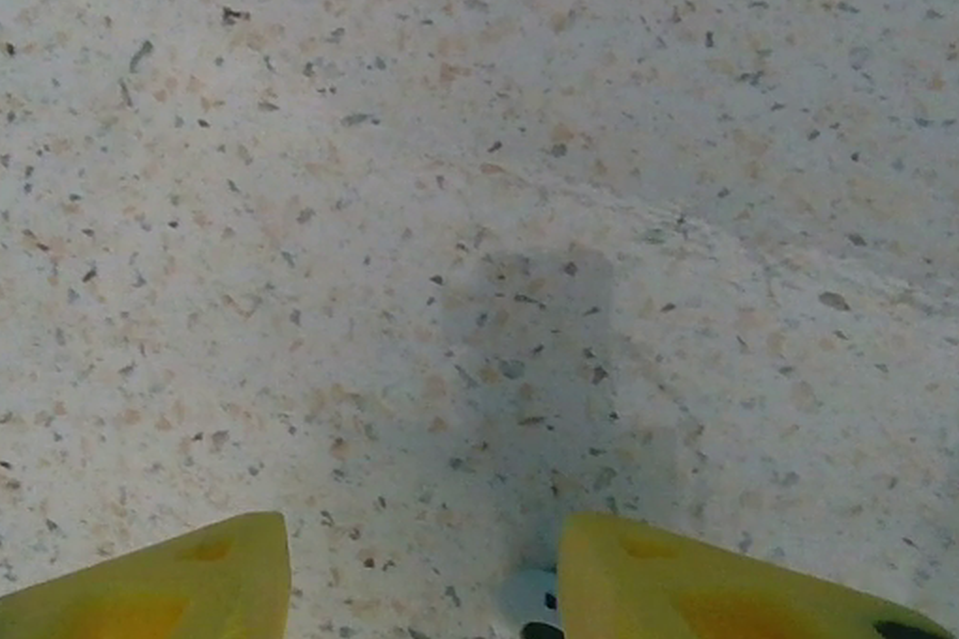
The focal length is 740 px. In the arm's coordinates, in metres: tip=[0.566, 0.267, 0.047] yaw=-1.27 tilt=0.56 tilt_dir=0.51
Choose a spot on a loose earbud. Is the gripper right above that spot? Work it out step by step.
Loose earbud: at (531, 628)
Going straight down, the gripper lands at: (443, 500)
Error right in the image ≈ 0.014 m
Error up in the image ≈ -0.019 m
Image right, in the arm's axes = (cos(yaw), sin(yaw)) = (cos(-1.27), sin(-1.27)) = (0.296, -0.955)
Image up, in the arm's axes = (-sin(yaw), cos(yaw)) = (0.955, 0.296)
Move = error right * image right + error up * image up = 0.014 * (0.296, -0.955) + (-0.019) * (0.955, 0.296) = (-0.014, -0.019) m
New position = tip + move = (0.566, 0.267) + (-0.014, -0.019) = (0.552, 0.248) m
Length of the move = sqrt((-0.014)^2 + (-0.019)^2) = 0.024 m
Lined up (within 0.02 m)? 0.024 >= 0.02, so no
